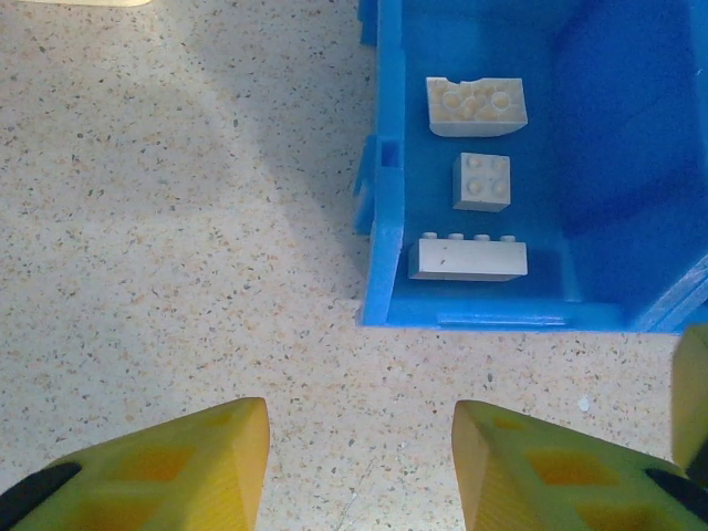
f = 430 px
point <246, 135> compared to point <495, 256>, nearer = point <495, 256>
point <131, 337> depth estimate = 25.8 centimetres
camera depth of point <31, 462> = 24.2 centimetres
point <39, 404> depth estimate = 24.7 centimetres
